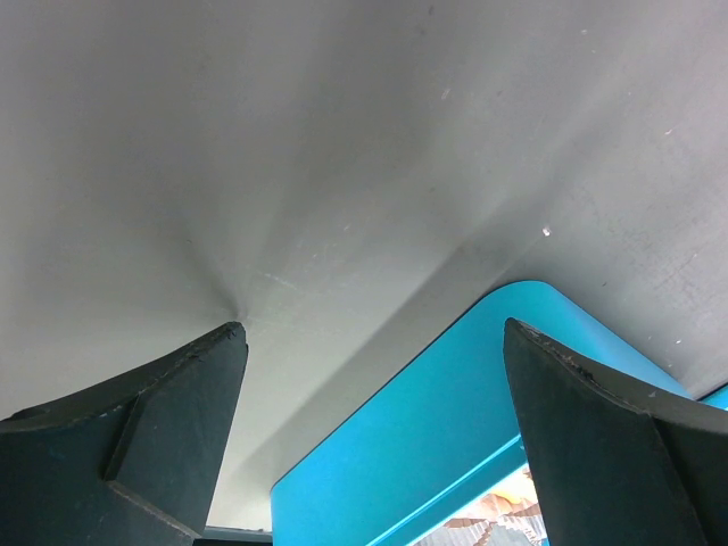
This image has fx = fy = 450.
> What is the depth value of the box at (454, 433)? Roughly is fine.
Roughly 15 centimetres
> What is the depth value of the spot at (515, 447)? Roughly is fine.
Roughly 14 centimetres
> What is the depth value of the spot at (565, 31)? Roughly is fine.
Roughly 12 centimetres
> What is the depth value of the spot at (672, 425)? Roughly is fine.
Roughly 6 centimetres
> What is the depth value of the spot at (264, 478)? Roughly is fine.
Roughly 22 centimetres
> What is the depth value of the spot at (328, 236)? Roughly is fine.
Roughly 14 centimetres
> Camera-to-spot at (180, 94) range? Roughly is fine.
Roughly 10 centimetres
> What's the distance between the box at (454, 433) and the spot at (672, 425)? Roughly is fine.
Roughly 10 centimetres
